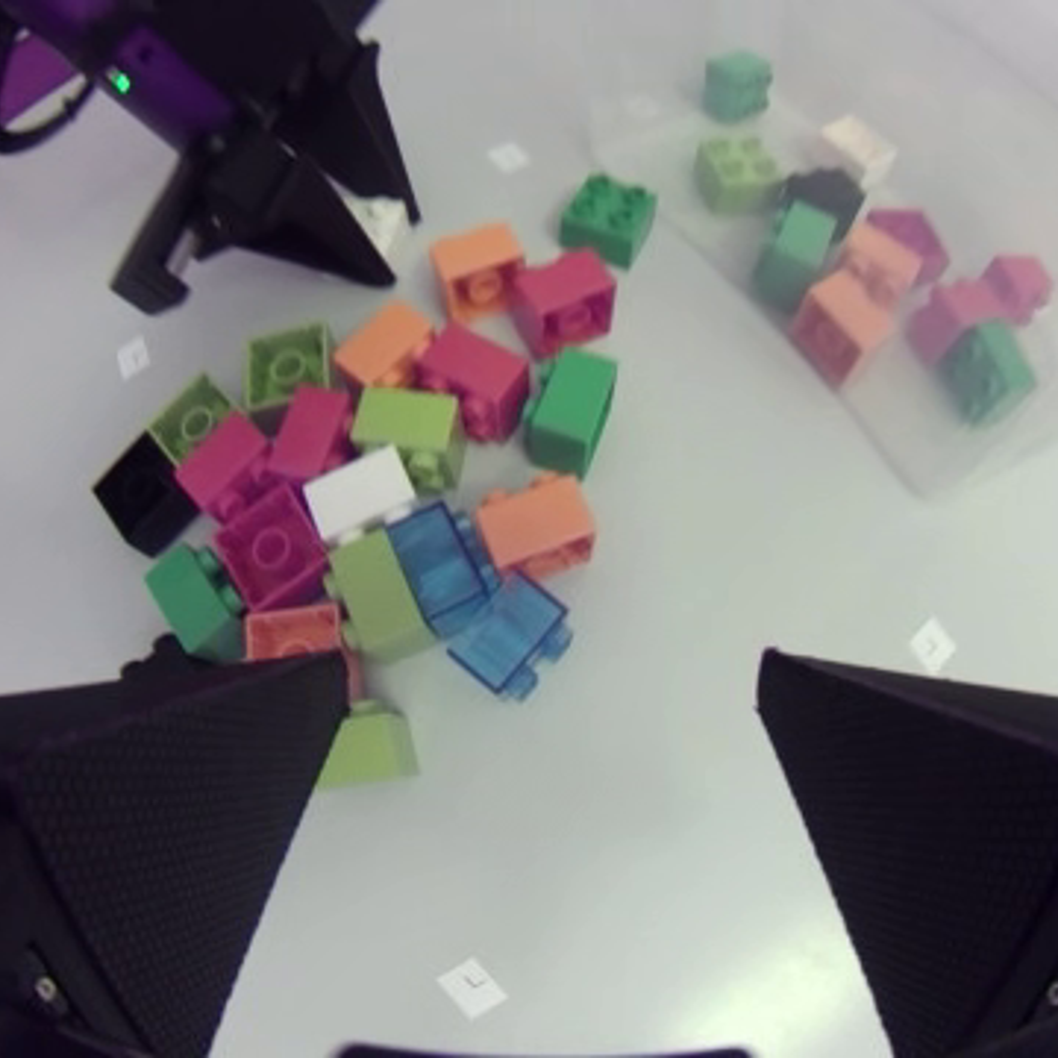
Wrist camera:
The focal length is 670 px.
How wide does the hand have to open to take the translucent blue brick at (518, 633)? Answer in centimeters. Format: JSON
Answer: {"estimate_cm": 3.0}
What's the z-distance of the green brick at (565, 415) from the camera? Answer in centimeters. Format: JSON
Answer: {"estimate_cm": 20.6}
